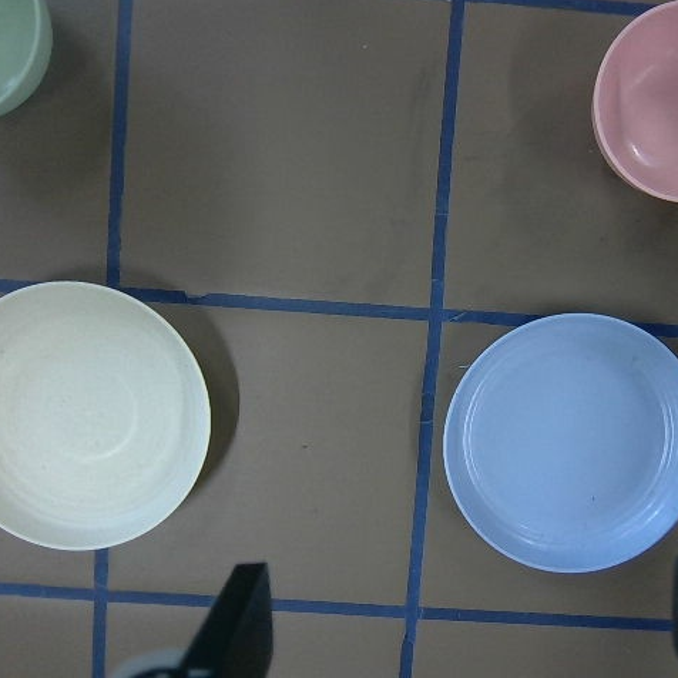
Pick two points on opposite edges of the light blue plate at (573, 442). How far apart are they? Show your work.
Physical span ≈ 20.1 cm
Opposite edges: (575, 314), (575, 573)
Span in the image = 573 − 314 = 259 px
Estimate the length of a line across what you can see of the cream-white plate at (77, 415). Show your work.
Physical span ≈ 19.9 cm
Opposite edges: (85, 284), (85, 550)
Span in the image = 550 − 284 = 266 px
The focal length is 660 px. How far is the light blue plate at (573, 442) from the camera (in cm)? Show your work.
Distance from the camera = focal length × physical span / span in the image = 660 × 20.1 / 259 = 51.2 cm
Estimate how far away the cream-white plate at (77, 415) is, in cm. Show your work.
Distance from the camera = focal length × physical span / span in the image = 660 × 19.9 / 266 = 49.4 cm
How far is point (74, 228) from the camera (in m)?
0.50
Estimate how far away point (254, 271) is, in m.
0.51
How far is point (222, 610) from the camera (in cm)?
12.5
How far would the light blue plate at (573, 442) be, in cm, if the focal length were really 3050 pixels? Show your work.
Distance from the camera = focal length × physical span / span in the image = 3050 × 20.1 / 259 = 236.7 cm
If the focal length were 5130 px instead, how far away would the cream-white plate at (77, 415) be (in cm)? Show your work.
Distance from the camera = focal length × physical span / span in the image = 5130 × 19.9 / 266 = 383.8 cm
